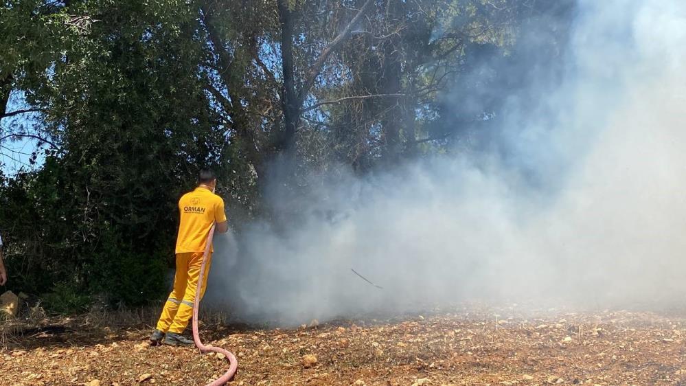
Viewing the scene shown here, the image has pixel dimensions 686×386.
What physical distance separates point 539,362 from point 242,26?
20.1 ft

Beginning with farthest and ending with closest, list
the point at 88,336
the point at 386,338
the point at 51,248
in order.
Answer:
the point at 51,248
the point at 88,336
the point at 386,338

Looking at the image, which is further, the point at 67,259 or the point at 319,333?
the point at 67,259

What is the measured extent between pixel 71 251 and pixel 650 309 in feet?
24.9

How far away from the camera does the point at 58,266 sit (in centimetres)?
846

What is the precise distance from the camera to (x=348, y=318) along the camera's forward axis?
7289mm

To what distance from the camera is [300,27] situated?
934 cm

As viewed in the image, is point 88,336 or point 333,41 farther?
point 333,41

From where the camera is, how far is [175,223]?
8.73 metres

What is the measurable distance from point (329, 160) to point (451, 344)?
5.19 m

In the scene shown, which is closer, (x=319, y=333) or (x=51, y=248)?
(x=319, y=333)

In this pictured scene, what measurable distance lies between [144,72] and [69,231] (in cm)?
264

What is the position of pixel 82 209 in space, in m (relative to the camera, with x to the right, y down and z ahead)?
(-3.61, 0.23, 8.26)

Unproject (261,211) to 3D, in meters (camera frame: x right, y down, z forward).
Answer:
(-1.25, 0.28, 9.08)

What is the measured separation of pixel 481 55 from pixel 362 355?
715cm

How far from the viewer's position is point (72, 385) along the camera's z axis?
16.0 feet

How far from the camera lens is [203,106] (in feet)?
26.7

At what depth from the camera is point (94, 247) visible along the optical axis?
27.3 ft

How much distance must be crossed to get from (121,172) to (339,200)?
11.3 feet

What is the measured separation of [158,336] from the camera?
6184 mm

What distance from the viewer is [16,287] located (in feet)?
27.6

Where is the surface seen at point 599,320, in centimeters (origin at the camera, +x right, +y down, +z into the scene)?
(277, 138, 642)

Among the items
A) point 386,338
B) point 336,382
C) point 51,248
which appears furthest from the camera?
point 51,248
